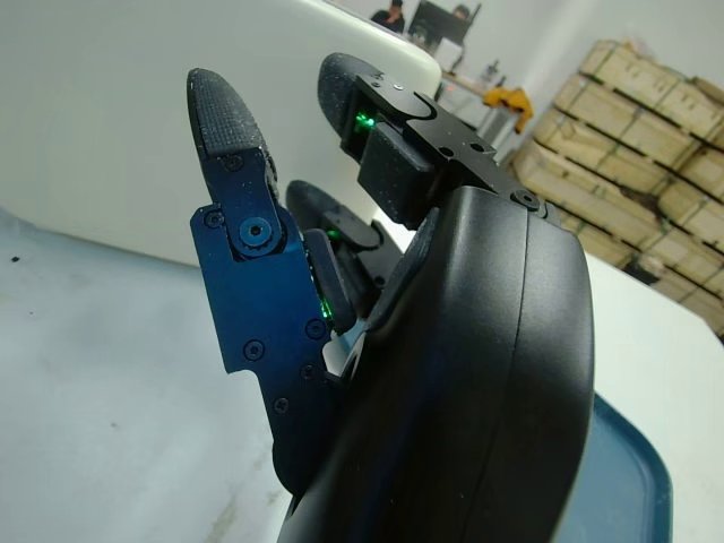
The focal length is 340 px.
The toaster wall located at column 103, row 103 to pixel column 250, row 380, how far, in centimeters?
Approximately 15.6 cm.
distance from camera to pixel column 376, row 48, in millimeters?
That's 153 mm.
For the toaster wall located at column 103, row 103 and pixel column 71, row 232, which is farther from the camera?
Pixel column 71, row 232 sits farther back.
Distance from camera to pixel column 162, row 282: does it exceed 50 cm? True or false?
false
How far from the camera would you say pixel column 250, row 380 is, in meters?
0.187 m from the camera.
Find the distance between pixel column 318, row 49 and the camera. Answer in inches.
Estimated at 6.0 in.
